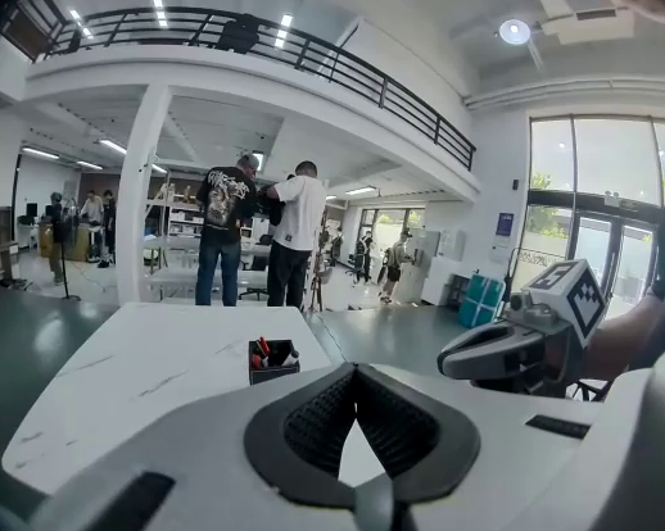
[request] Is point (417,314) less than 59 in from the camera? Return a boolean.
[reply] false
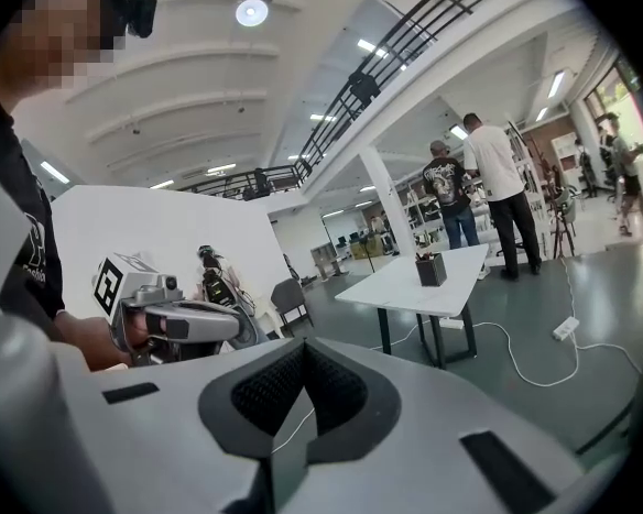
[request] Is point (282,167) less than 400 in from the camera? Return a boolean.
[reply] true
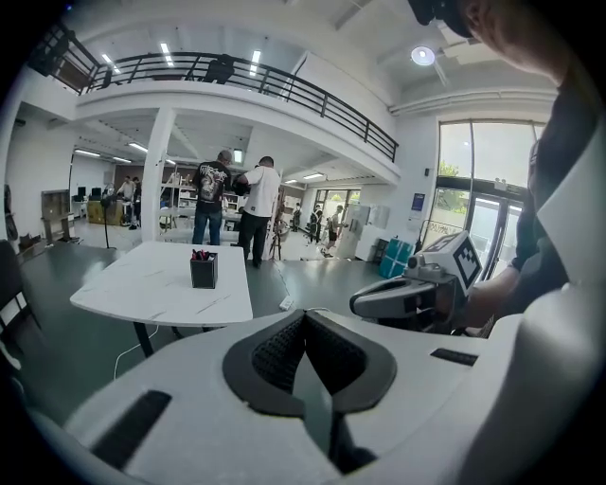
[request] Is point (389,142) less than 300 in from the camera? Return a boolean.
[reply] true
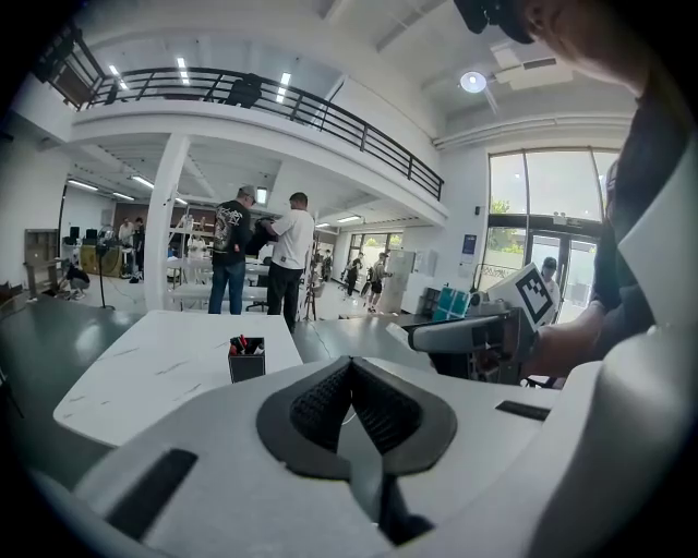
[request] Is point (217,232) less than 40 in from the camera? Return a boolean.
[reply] false
